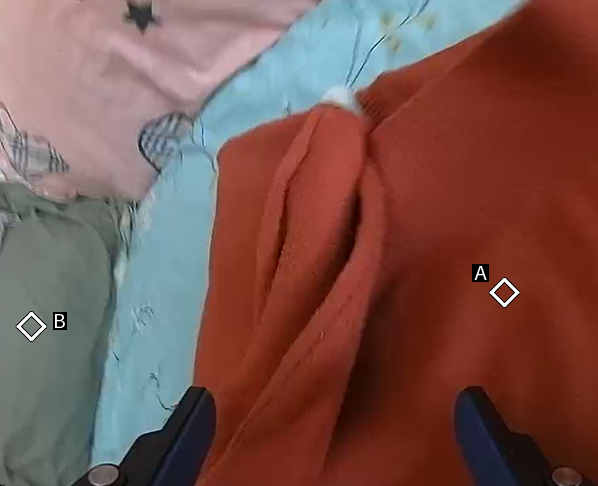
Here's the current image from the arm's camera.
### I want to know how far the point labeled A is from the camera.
4.8in

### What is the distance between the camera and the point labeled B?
23.3in

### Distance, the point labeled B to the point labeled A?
27.8in

